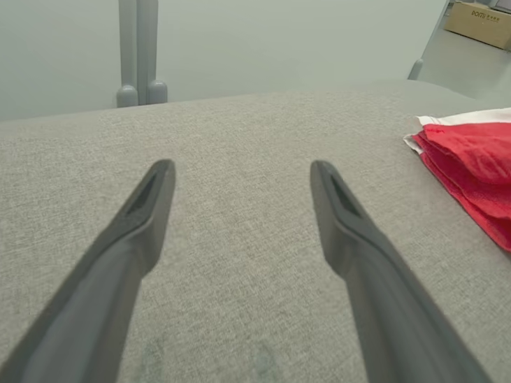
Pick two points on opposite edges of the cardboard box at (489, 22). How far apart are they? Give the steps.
Actual span ≈ 25.4 cm
Edge pixels: (484, 42), (493, 9)
Apparent span = sqrt((493 - 484)^2 + (42 - 9)^2) = 34 px
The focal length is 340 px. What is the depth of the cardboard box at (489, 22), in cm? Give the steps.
Distance from the camera = focal length * actual span / apparent span = 340 * 25.4 / 34 = 254.0 cm
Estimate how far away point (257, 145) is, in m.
0.282
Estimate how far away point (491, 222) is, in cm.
24.1
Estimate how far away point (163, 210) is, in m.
0.094
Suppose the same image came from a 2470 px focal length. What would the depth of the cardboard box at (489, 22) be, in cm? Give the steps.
Distance from the camera = focal length * actual span / apparent span = 2470 * 25.4 / 34 = 1845.2 cm
